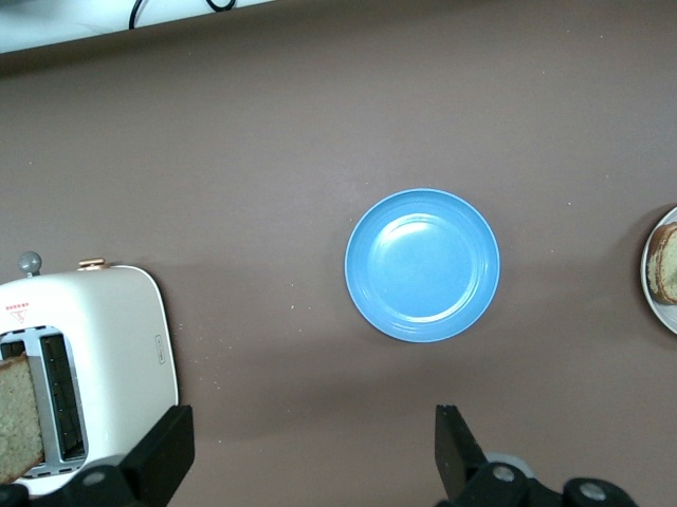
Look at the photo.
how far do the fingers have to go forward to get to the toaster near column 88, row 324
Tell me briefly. Looks like 249 mm.
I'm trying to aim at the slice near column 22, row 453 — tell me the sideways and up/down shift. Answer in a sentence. Correction is 300 mm left and 147 mm down.
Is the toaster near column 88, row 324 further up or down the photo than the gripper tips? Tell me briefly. In the photo, the toaster near column 88, row 324 appears further up.
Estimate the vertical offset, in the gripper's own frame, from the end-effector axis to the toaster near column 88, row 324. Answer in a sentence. The up/down move of the end effector in its own frame that lines it up with the toaster near column 88, row 324 is 28 mm down.
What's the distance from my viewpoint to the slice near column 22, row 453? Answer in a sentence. It's roughly 394 mm from the lens.
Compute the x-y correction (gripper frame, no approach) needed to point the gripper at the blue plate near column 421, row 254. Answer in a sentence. Move the gripper 114 mm right and 34 mm up.
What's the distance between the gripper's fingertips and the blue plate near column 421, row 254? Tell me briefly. roughly 402 mm
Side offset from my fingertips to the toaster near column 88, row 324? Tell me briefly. About 250 mm left, I think.
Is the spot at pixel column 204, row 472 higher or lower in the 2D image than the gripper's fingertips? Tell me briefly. The spot at pixel column 204, row 472 is lower in the 2D image.
